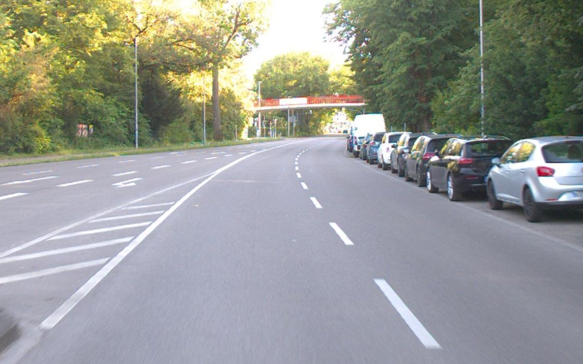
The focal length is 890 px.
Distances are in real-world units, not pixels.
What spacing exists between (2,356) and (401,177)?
84.3 feet

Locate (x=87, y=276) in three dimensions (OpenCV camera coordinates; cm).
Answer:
(-222, 98, 968)

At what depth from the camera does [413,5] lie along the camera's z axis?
6051 cm

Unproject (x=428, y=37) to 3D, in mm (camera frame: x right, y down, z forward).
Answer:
(9188, -9263, 59231)

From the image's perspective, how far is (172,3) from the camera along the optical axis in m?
71.3

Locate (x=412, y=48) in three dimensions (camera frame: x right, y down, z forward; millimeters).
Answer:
(7851, -8260, 57425)

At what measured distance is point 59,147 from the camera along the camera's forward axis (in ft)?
176

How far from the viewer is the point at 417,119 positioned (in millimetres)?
61231

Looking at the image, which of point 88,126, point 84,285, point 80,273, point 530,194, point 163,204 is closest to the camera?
point 84,285

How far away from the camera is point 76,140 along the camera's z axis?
58.7 metres

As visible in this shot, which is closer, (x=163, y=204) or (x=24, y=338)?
(x=24, y=338)

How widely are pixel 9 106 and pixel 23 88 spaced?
16.2 ft

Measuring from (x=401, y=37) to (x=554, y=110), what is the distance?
2816cm

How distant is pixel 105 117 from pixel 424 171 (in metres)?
41.8

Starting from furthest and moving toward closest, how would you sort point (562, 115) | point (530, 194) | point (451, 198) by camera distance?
point (562, 115)
point (451, 198)
point (530, 194)

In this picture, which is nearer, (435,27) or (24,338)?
(24,338)

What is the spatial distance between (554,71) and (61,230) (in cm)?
1824

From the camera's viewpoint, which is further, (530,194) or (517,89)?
(517,89)

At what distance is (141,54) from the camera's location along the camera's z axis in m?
69.9

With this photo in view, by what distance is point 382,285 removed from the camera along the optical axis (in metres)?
9.45

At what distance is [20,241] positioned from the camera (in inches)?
504

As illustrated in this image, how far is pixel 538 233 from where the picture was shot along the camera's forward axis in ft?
46.9

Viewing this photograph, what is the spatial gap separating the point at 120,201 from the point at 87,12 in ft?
134
